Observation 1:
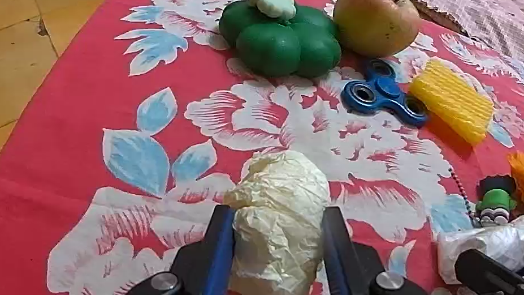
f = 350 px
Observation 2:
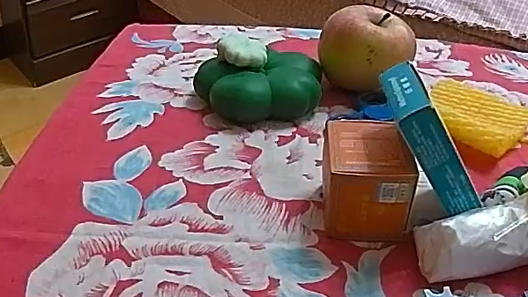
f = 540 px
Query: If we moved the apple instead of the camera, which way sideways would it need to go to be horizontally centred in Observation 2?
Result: left
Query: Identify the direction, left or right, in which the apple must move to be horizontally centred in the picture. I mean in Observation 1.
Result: left
